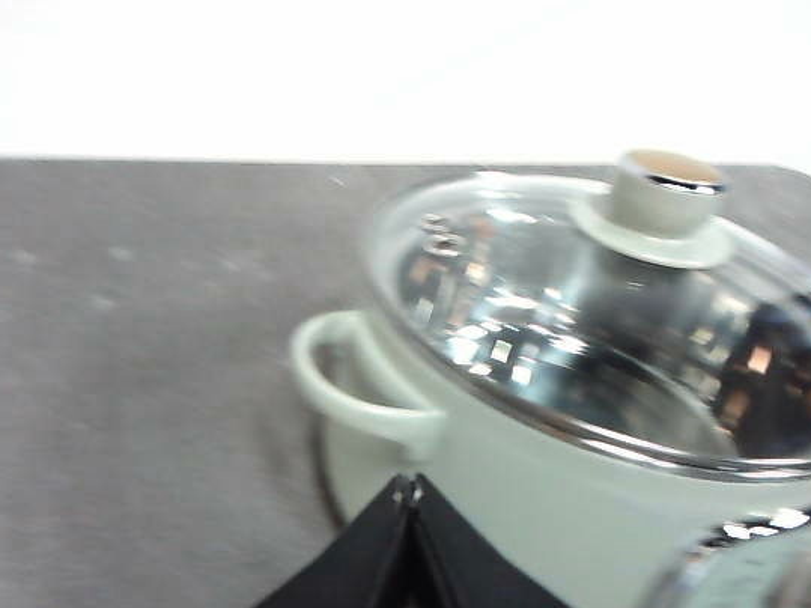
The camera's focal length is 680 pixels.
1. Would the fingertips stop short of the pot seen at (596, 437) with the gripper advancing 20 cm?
no
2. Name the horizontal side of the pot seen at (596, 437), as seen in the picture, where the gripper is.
left
